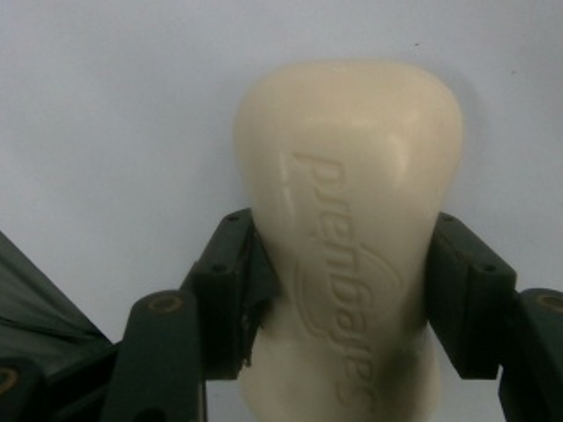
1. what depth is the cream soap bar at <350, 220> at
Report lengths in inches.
3.0
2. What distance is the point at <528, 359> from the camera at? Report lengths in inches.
2.3
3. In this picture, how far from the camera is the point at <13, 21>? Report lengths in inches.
4.5
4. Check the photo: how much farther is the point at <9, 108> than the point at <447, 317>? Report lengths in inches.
1.7
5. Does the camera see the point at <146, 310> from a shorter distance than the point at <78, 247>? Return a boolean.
true
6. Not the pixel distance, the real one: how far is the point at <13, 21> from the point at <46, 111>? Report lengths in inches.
1.0
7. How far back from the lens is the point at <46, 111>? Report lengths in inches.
4.7
